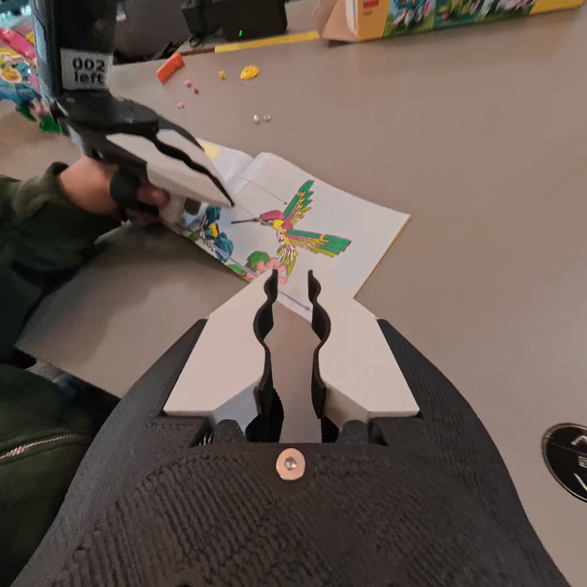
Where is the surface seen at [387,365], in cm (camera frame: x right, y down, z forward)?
(2.9, 2.2, 7.6)

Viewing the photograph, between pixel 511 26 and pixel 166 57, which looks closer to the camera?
pixel 511 26

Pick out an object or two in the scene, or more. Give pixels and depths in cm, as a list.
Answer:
- orange brick separator [170, 67]: 46.5 cm
- colourful hummingbird drawing [292, 228]: 23.5 cm
- grey tabletop [444, 159]: 23.4 cm

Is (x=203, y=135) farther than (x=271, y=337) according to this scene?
Yes

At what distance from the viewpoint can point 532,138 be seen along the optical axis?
222mm

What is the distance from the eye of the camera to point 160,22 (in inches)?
21.92

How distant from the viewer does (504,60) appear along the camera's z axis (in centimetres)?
27.9

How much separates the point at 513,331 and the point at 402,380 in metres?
0.139

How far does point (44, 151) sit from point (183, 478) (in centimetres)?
64.7

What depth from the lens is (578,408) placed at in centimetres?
13.5

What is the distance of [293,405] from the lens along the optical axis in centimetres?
16.7

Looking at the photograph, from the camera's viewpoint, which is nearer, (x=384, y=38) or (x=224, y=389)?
(x=224, y=389)

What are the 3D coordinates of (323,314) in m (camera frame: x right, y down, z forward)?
(0.012, 0.008, 0.099)

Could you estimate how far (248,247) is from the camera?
23.4 cm

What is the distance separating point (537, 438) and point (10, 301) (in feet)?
1.403

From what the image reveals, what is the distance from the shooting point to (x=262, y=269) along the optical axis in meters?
0.222

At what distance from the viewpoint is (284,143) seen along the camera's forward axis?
0.979 feet

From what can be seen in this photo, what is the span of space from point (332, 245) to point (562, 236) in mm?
165
